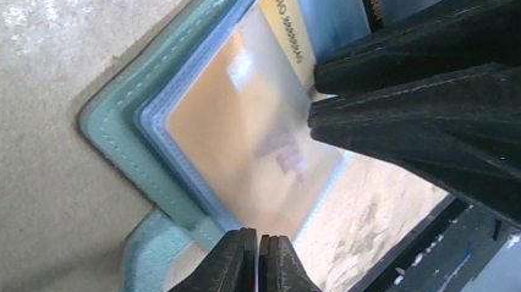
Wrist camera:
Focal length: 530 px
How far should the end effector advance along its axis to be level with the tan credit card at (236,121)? Estimated 0.8 inches.
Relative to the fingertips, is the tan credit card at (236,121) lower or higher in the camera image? The tan credit card at (236,121) is higher in the camera image.
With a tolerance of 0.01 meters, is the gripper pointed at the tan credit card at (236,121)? no
